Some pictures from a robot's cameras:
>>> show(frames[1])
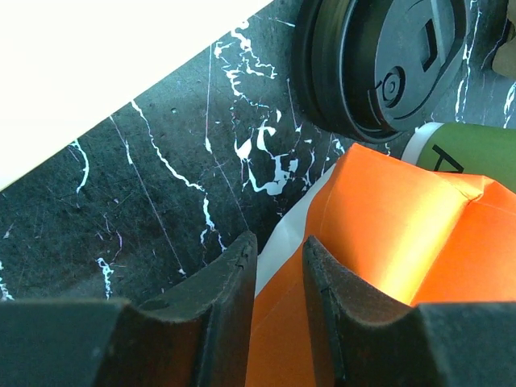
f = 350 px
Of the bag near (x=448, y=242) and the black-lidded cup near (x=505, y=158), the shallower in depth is the bag.
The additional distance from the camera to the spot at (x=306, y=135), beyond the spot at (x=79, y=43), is 0.076 metres.
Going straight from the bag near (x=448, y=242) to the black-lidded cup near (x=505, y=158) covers 0.104 metres.
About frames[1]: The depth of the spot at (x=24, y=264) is 0.132 metres.
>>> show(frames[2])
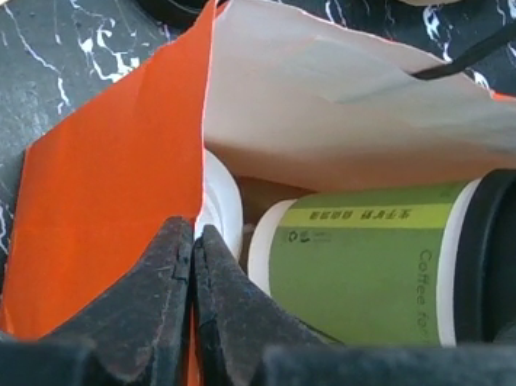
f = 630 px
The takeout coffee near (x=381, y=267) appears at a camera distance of 0.241 metres.
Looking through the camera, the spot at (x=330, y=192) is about 0.296 metres away.
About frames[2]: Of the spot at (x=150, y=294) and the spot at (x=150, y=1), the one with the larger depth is the spot at (x=150, y=1).
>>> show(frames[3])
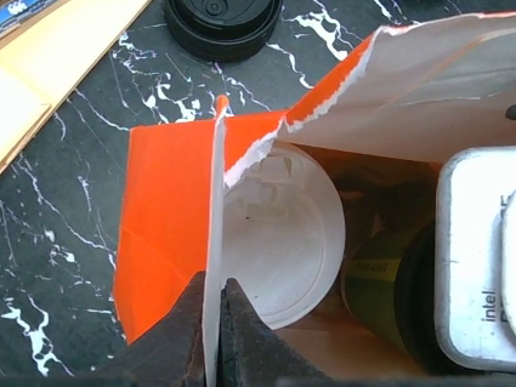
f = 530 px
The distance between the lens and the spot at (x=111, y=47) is 0.401 metres.
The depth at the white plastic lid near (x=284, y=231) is 0.202 metres.
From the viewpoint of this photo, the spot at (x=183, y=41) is 0.397 metres away.
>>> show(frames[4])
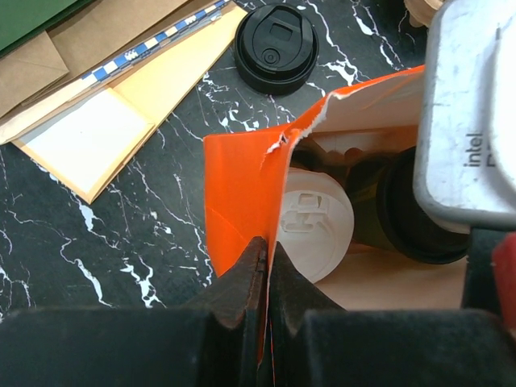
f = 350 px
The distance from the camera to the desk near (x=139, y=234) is 0.373 metres.
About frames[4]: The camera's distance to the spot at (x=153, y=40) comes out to 0.353 metres.
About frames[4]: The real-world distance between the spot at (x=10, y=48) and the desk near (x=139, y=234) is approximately 0.210 metres.
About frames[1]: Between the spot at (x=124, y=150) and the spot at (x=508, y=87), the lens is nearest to the spot at (x=124, y=150).
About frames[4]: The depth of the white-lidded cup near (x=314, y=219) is 0.196 metres.
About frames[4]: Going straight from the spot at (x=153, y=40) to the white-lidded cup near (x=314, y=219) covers 0.268 metres.
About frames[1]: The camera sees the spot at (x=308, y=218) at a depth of 0.146 metres.
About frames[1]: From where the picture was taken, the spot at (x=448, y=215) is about 0.126 metres away.
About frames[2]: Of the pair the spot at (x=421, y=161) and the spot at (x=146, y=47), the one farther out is the spot at (x=146, y=47).
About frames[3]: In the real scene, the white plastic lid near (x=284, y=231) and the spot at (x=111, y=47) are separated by 0.265 metres, point to point.
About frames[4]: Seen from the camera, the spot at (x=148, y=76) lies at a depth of 0.376 metres.
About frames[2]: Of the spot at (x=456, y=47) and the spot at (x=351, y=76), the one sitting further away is the spot at (x=456, y=47).
